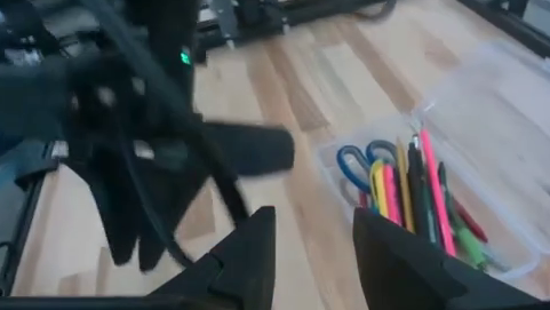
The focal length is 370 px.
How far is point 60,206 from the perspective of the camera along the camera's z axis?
482 millimetres

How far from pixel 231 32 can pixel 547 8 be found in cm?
244.5

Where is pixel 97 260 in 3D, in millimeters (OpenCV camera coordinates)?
(-197, 117, 414)

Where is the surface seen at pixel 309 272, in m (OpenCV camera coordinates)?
(0.033, 0.114, 0.360)

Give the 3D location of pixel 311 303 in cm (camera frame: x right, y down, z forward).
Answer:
(3.4, 13.6, 33.9)

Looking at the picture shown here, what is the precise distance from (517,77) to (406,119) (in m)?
0.171

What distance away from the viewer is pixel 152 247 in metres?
0.237

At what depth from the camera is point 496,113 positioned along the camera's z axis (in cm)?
46.0

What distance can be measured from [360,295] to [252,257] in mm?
296

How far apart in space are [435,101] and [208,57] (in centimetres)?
39.3

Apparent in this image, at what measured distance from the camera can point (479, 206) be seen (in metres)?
0.376

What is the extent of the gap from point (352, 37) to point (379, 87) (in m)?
0.151

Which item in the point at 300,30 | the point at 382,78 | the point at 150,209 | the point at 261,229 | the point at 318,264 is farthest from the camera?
the point at 300,30

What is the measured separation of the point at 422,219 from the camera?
0.344 m

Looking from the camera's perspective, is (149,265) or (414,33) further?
(414,33)

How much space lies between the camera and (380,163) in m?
0.384

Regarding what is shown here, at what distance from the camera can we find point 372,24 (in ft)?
2.162

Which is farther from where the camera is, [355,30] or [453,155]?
[355,30]

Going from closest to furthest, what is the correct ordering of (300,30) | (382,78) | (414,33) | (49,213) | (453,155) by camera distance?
1. (453,155)
2. (49,213)
3. (382,78)
4. (414,33)
5. (300,30)

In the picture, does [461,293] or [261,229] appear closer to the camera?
[461,293]

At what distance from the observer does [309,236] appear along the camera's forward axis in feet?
1.273

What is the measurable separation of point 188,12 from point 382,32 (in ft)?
1.609

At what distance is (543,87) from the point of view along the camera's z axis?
476mm
